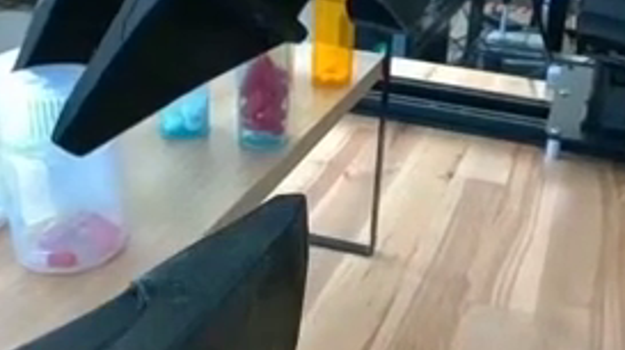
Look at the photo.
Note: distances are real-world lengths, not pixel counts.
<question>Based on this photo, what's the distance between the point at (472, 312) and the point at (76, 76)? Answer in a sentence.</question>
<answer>The Euclidean distance from the point at (472, 312) to the point at (76, 76) measures 30.1 centimeters.</answer>
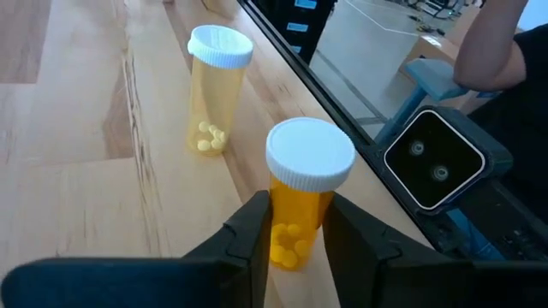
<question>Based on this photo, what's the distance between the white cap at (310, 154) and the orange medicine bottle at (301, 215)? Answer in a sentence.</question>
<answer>The Euclidean distance from the white cap at (310, 154) to the orange medicine bottle at (301, 215) measures 2.2 centimeters.</answer>
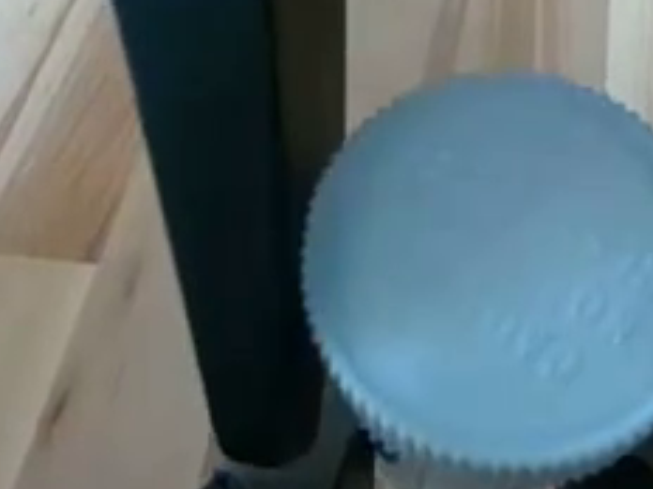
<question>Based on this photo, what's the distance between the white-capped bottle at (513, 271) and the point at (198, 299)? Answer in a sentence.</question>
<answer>The Euclidean distance from the white-capped bottle at (513, 271) to the point at (198, 299) measures 2.2 centimeters.</answer>
